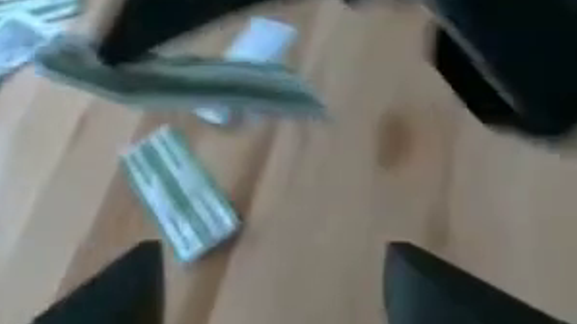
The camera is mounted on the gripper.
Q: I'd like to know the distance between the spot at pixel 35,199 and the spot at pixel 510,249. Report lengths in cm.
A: About 26.2cm.
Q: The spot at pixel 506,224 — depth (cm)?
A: Approximately 30.6cm.
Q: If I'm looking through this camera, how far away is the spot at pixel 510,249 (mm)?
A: Maybe 299mm.
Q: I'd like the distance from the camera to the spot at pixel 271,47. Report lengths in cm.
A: Looks like 39.9cm.
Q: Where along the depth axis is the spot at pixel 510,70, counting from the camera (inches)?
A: That's 5.8in.
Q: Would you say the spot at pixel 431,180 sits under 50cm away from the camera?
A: Yes
